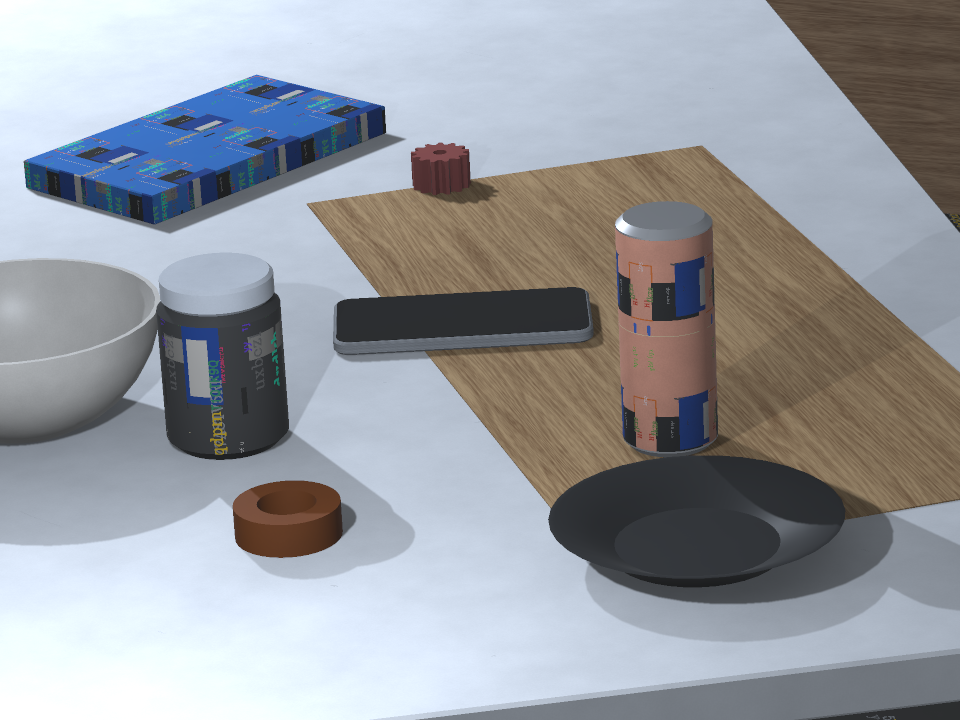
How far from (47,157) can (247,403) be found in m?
0.504

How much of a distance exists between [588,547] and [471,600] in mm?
69

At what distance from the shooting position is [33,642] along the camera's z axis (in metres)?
2.015

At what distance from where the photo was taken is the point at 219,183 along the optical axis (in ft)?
8.585

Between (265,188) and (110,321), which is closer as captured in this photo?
(110,321)

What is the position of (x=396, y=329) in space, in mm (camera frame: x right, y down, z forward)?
(-50, -18, 2365)

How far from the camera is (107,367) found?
2.214 m

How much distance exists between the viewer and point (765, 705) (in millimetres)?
1950

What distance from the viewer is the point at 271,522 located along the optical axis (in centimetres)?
209.2

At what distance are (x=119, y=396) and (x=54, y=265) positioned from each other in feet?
0.407

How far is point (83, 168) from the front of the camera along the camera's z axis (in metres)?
2.629

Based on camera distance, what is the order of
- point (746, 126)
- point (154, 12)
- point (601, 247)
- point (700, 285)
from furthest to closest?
point (154, 12)
point (746, 126)
point (601, 247)
point (700, 285)

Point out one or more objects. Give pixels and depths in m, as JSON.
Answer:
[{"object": "jar", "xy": [222, 356], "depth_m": 2.190}]

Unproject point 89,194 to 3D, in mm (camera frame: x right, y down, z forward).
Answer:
(-257, -109, 2615)

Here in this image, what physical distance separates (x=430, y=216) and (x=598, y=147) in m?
0.167

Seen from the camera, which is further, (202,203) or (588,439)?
(202,203)

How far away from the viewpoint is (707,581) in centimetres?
202.6

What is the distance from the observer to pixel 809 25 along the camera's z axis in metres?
5.220
